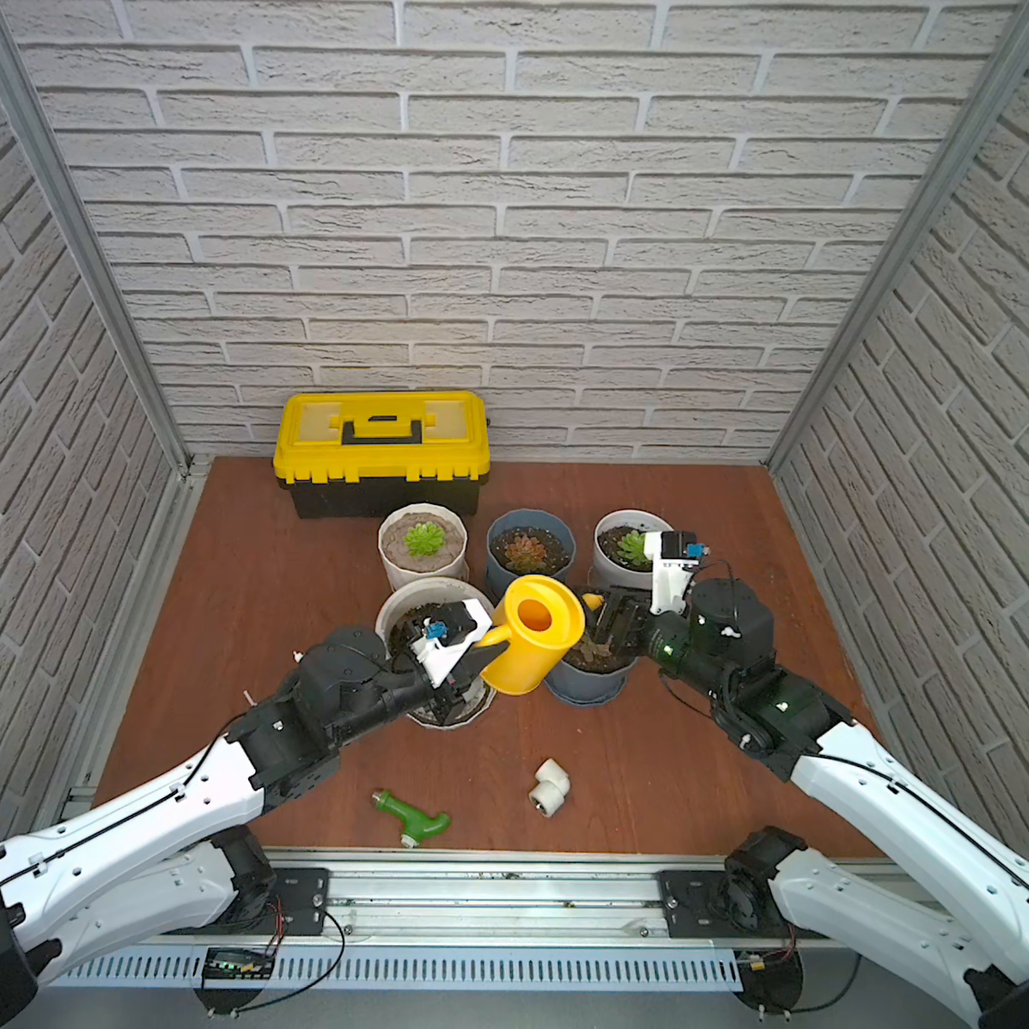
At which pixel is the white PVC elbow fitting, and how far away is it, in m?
(552, 784), 0.821 m
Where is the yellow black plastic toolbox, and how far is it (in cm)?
(340, 454), 101.7 cm
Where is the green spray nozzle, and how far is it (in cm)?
(417, 827), 79.9 cm
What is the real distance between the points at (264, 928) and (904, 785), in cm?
67.8
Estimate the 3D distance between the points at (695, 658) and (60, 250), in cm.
98.7
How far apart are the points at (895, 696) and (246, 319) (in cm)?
117.6
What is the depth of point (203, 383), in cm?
112.2
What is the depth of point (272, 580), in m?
1.056
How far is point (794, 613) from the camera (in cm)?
102.1
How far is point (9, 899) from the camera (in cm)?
41.4
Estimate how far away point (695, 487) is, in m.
1.216
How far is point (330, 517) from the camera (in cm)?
112.8
